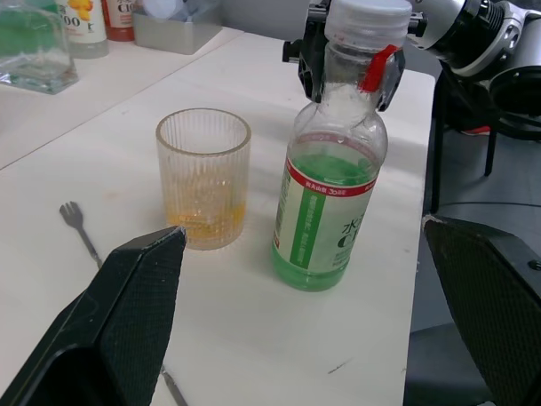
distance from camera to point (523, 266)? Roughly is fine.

It's about 7 centimetres away.

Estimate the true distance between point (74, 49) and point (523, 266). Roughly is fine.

I get 62 centimetres.

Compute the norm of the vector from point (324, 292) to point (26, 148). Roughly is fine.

Around 34 centimetres.

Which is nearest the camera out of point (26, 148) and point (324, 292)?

The nearer one is point (324, 292).

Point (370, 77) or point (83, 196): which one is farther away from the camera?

Point (83, 196), it's more distant.

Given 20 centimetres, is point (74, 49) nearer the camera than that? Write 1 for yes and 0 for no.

0

